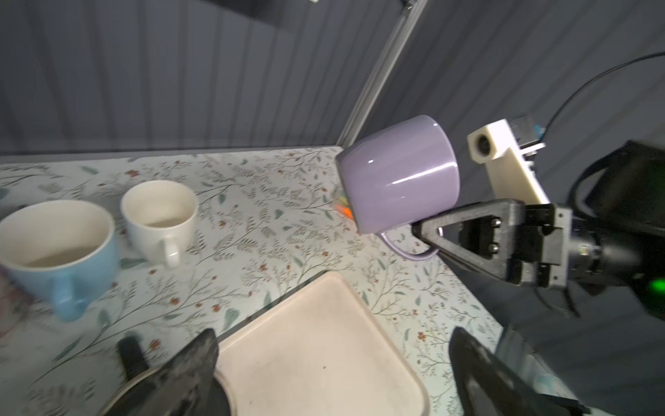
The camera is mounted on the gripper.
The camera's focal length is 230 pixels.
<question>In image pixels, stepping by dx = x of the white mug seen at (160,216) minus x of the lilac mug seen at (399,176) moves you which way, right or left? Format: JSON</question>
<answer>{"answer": "left"}</answer>
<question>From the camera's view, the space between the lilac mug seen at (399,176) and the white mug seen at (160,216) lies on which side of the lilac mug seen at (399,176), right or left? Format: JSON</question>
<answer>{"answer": "left"}</answer>
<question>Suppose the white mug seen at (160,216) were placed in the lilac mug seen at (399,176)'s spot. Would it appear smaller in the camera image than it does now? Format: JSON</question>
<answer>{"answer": "no"}</answer>
